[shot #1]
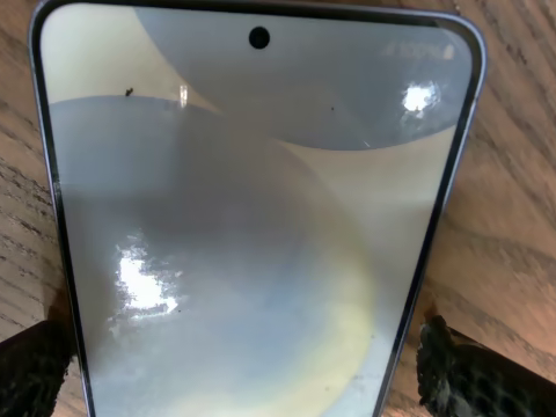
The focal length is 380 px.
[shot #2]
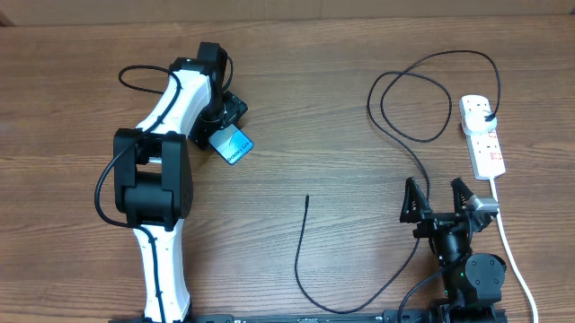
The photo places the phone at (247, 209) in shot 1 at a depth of 0.072 metres.
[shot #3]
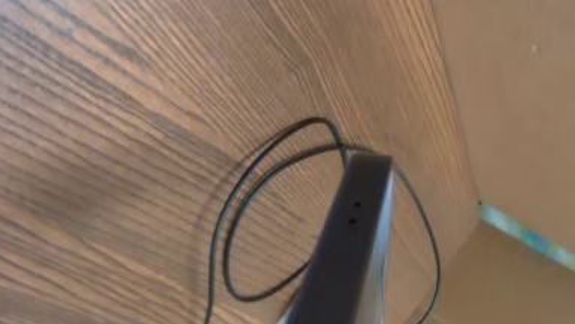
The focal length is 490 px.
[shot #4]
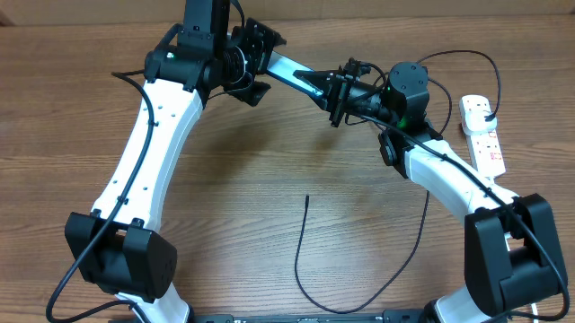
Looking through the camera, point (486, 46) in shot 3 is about 0.510 metres away.
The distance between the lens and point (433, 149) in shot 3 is 0.664 metres.
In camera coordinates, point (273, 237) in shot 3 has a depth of 0.504 metres.
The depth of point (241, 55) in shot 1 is 0.061 metres.
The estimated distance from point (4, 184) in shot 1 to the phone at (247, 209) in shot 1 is 0.052 metres.
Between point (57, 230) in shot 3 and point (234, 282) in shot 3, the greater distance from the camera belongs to point (234, 282) in shot 3.
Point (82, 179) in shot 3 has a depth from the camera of 0.333 metres.
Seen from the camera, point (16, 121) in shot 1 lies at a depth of 0.069 metres.
